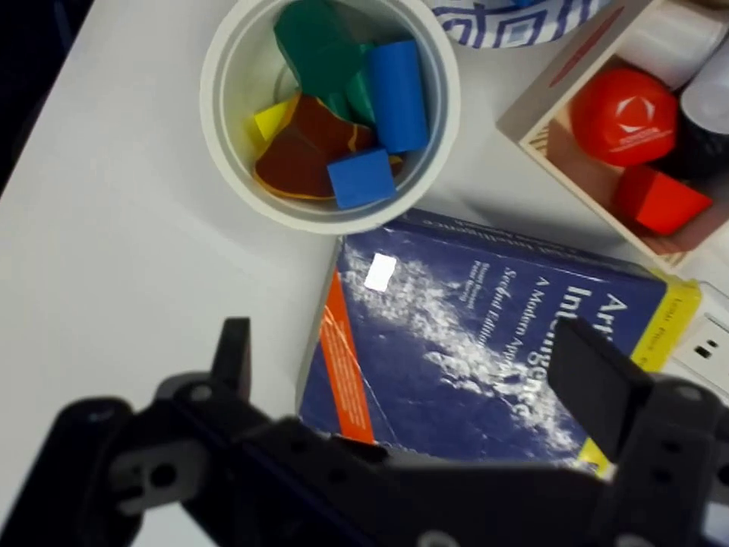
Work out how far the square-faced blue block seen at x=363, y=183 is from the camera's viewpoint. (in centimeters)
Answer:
~35.3 cm.
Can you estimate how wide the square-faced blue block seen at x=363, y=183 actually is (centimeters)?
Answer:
~3.8 cm.
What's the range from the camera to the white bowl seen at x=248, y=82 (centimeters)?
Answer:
~36.3 cm.
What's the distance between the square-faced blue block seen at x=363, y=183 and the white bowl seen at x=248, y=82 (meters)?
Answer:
~0.100 m.
